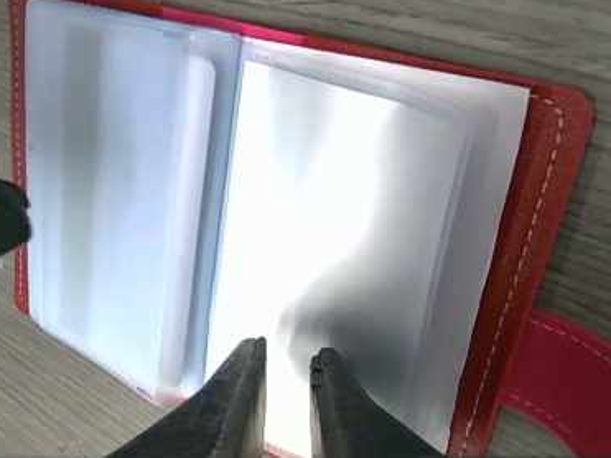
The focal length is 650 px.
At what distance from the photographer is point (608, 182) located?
0.112 meters

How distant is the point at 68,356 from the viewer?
0.702ft

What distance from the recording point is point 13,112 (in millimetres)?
201

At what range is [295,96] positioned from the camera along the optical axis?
0.138m

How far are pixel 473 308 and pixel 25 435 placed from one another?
194 millimetres

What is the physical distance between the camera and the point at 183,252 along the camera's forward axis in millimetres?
159

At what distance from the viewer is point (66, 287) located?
7.29 inches

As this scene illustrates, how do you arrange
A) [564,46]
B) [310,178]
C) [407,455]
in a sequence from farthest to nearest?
[310,178] → [564,46] → [407,455]

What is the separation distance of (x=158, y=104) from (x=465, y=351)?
8.9 cm

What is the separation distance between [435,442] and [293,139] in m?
0.071

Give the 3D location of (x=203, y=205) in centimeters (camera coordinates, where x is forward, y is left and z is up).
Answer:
(15.6, 2.5, 0.6)

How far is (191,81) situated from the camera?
0.148m

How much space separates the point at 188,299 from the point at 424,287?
0.213 ft

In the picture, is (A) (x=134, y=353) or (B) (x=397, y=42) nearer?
(B) (x=397, y=42)

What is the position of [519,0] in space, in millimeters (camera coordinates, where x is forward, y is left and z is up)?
(116, -37, 40)

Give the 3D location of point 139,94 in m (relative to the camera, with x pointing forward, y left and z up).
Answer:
(0.157, 0.040, 0.032)

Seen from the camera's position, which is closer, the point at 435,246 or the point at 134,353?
the point at 435,246

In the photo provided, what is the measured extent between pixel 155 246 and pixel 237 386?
0.201ft

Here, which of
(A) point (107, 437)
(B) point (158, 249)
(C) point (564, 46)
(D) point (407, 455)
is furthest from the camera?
(A) point (107, 437)

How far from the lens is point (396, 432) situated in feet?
0.297

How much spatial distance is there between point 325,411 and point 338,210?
4.9 centimetres

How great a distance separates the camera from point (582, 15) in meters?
0.111
